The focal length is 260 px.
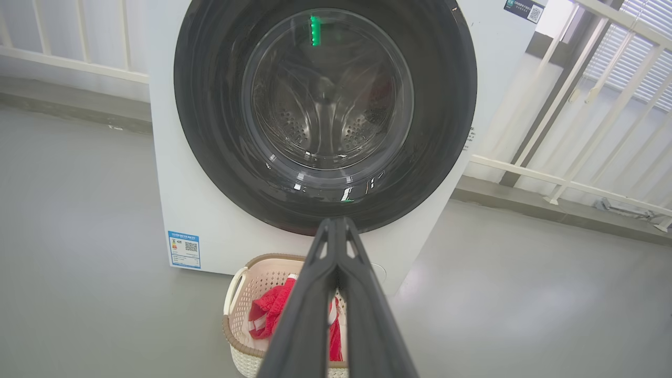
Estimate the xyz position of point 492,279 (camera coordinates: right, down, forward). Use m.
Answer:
(0.582, 0.291, 0.963)

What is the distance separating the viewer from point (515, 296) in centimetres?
90.5

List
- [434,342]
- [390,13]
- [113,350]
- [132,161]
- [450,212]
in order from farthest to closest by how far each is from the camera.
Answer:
1. [450,212]
2. [132,161]
3. [434,342]
4. [113,350]
5. [390,13]

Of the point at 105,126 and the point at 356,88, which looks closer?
the point at 356,88

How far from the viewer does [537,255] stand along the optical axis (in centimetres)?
119.9

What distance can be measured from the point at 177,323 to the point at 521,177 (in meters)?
2.04

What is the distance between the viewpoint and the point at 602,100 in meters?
1.34

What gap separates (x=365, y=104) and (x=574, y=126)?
5.379 feet

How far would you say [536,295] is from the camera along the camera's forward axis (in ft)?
3.08

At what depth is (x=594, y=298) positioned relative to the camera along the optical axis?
1.00 meters

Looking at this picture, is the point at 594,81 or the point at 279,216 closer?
the point at 279,216

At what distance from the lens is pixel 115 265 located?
62.9 centimetres

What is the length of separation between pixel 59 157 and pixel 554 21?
91.73 inches

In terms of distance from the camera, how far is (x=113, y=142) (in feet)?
3.77

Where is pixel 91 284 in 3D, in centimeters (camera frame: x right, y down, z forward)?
(-58.2, 19.2, 57.1)

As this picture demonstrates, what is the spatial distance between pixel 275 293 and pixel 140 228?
521 millimetres

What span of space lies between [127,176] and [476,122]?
118.2 cm

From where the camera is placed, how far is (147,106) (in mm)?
1366

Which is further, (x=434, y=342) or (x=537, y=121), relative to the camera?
(x=537, y=121)

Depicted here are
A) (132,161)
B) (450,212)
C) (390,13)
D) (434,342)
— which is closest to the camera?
(390,13)

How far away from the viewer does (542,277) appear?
41.03 inches

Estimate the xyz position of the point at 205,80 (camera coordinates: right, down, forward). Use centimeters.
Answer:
(-21.3, -19.7, 39.8)

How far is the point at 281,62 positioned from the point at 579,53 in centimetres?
164.0
